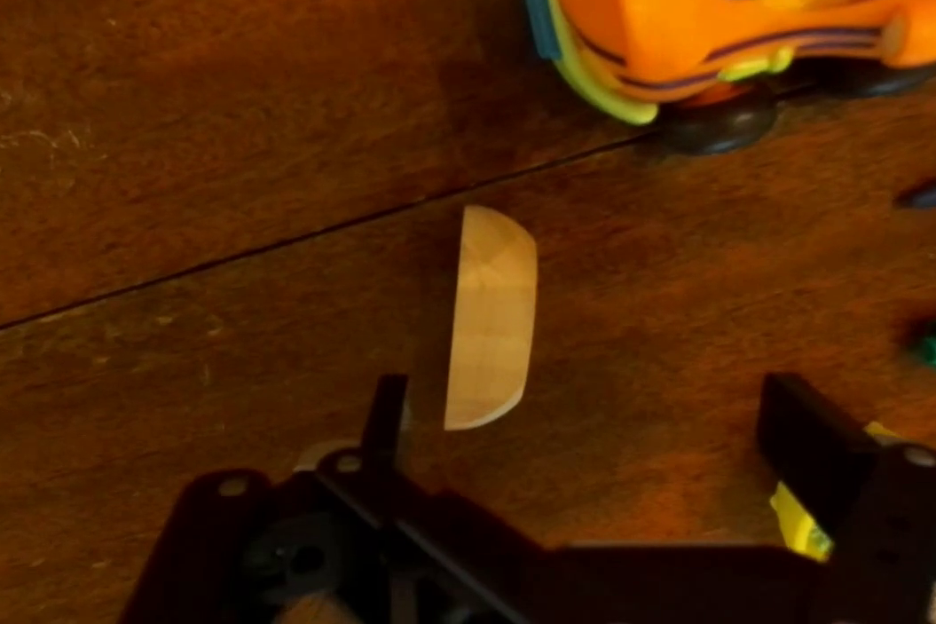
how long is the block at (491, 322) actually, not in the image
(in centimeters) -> ~6.3 centimeters
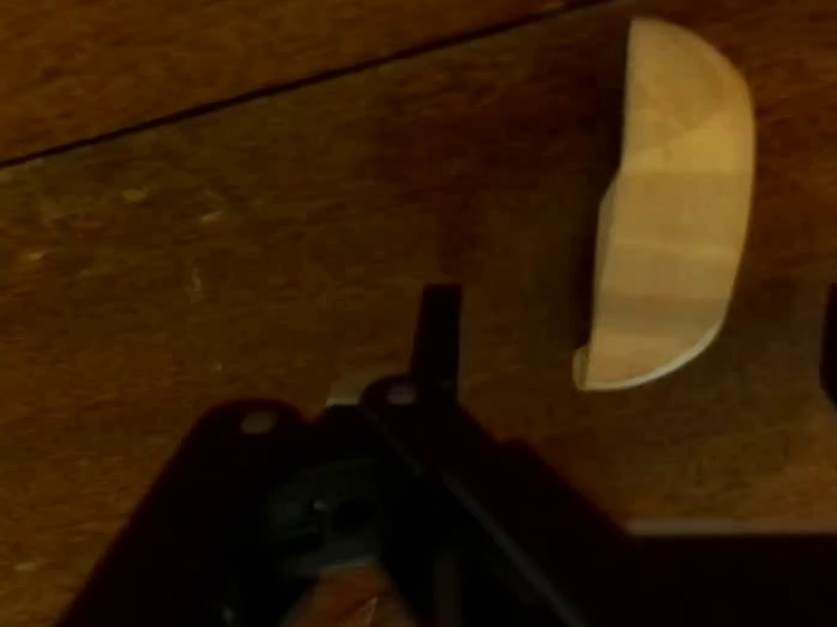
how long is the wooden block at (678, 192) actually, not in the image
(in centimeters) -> ~6.1 centimeters
